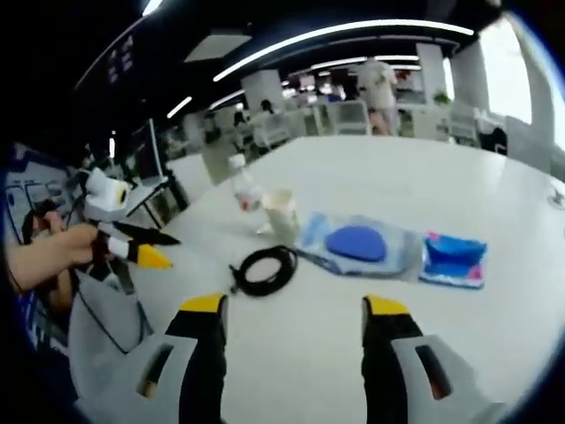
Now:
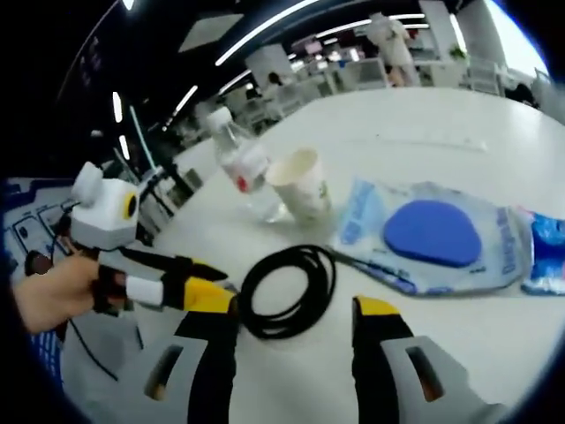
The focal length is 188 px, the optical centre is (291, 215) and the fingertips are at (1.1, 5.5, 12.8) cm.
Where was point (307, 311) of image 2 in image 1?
[279, 280]
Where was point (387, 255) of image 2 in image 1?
[326, 253]
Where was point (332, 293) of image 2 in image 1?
[294, 271]
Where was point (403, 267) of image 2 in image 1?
[334, 259]
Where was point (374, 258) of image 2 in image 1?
[319, 254]
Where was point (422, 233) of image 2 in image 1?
[348, 243]
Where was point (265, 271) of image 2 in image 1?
[254, 259]
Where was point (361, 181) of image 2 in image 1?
[317, 213]
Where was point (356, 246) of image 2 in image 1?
[310, 247]
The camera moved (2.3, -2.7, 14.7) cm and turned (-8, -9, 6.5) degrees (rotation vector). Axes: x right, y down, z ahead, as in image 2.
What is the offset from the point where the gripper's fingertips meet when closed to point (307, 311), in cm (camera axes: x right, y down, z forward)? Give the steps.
Same point in image 1: (279, 280)
Lens distortion: too large to triangulate
Depth ≈ 15.4 cm
Right of the camera ≈ 1.5 cm
Down from the camera ≈ 8.7 cm
Offset = (right, down, depth) − fingertips = (1.5, 8.7, 15.4) − (1.1, 5.5, 12.8) = (0.4, 3.2, 2.6) cm
Would the fingertips close on that exact spot? no
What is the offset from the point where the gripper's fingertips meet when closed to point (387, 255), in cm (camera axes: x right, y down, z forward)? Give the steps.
Same point in image 1: (326, 253)
Lens distortion: too large to triangulate
Depth ≈ 15.8 cm
Right of the camera ≈ 9.0 cm
Down from the camera ≈ 3.8 cm
Offset = (right, down, depth) − fingertips = (9.0, 3.8, 15.8) − (1.1, 5.5, 12.8) = (7.9, -1.7, 3.0) cm
Would the fingertips close on that exact spot? no
